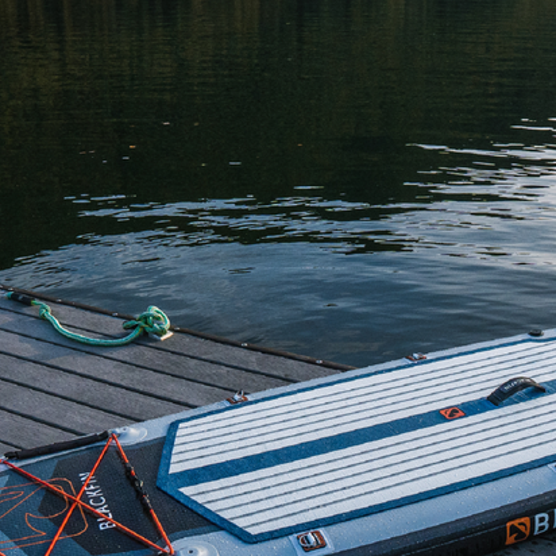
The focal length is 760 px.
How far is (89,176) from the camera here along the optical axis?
12177mm

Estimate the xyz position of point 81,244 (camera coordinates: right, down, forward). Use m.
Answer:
(-2.43, -0.40, 9.50)

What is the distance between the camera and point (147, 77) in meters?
19.9

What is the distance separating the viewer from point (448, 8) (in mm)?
33902

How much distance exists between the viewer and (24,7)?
3537 centimetres

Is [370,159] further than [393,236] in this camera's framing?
Yes

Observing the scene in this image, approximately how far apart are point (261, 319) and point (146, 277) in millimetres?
1712

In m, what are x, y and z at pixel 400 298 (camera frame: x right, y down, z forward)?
(1.29, 0.22, 7.97)

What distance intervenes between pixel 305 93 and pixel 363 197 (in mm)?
7228

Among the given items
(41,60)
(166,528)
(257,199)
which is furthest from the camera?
(41,60)

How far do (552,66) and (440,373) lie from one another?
18.6 m

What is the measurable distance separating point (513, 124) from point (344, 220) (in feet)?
21.8

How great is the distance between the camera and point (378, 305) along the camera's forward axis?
7816 mm

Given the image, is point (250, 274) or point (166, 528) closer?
point (166, 528)

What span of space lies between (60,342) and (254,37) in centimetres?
2210

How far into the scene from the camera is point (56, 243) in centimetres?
956

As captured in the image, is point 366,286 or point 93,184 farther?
point 93,184

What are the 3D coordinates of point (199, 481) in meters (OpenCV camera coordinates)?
(-0.38, 0.97, 3.59)

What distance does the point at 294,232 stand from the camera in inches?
386

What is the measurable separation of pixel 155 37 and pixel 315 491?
81.6 feet

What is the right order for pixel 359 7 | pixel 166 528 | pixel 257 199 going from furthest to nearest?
pixel 359 7 > pixel 257 199 > pixel 166 528

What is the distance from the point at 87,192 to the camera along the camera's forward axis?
11.4 metres

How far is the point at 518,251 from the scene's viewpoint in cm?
913
